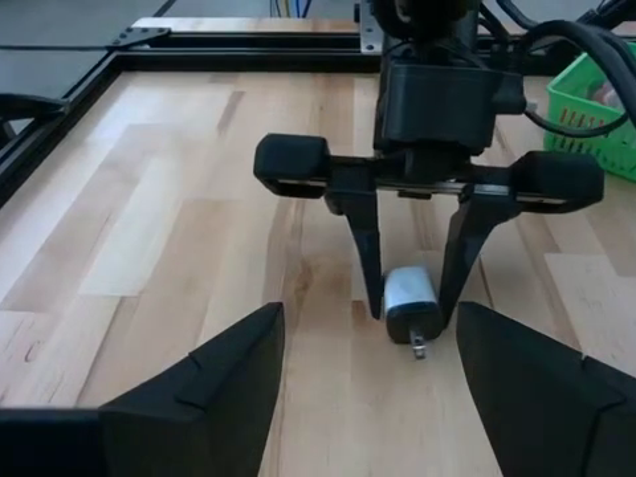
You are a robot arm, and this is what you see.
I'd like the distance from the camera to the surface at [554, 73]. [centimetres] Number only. 47.9
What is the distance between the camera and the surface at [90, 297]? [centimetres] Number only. 27.5
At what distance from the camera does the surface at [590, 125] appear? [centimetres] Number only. 33.3
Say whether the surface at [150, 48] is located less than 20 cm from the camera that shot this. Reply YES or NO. NO
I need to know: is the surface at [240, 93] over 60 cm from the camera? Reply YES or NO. NO
